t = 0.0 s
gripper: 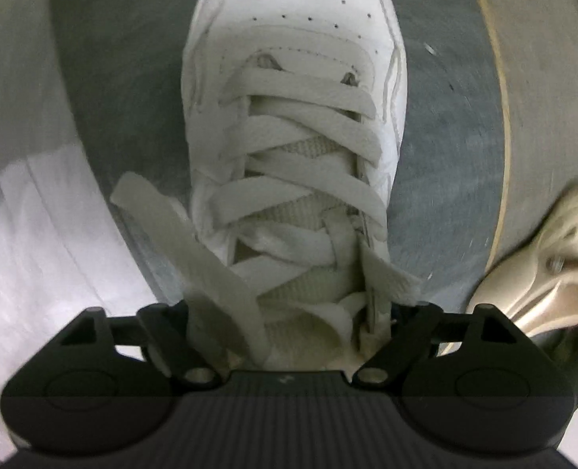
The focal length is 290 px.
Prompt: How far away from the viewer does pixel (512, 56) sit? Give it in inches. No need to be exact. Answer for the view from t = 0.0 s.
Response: 6 inches

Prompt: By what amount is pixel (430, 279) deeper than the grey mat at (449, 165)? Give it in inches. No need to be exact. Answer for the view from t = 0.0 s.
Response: 2 inches

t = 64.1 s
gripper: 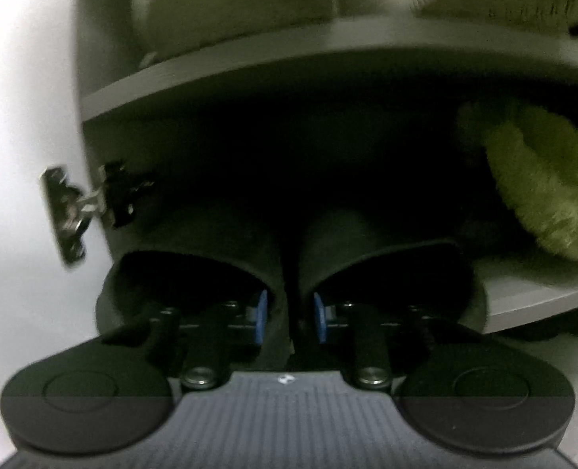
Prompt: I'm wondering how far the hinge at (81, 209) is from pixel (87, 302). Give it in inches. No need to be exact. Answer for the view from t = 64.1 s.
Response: 2 inches

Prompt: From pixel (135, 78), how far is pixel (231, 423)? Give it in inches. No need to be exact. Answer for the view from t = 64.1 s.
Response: 7 inches

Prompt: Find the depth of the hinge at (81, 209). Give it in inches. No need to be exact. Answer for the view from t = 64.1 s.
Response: 6 inches

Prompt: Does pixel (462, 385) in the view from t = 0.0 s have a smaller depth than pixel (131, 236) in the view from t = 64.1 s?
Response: yes

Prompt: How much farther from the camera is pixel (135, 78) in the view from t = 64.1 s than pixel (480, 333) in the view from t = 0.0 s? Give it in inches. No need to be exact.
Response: 3 inches

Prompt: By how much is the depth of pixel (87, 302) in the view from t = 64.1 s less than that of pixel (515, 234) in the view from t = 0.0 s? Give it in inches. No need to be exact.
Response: 4 inches

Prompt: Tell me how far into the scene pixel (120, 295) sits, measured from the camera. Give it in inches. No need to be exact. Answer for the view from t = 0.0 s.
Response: 8 inches

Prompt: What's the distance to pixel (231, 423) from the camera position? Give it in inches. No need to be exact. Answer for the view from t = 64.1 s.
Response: 2 inches

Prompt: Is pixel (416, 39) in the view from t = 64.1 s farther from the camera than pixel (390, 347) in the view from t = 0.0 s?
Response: yes

